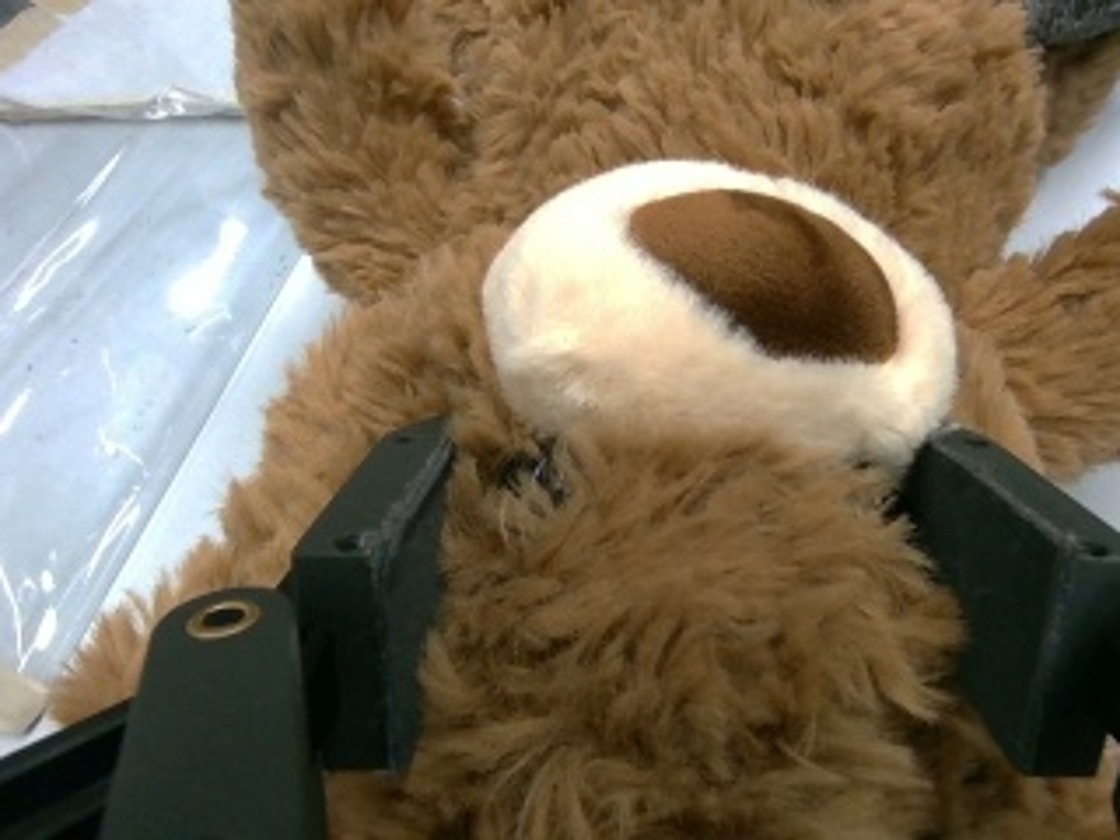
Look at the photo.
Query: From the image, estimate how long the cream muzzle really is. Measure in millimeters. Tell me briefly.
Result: Roughly 60 mm.
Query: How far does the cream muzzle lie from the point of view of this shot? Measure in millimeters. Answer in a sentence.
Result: That's 88 mm.
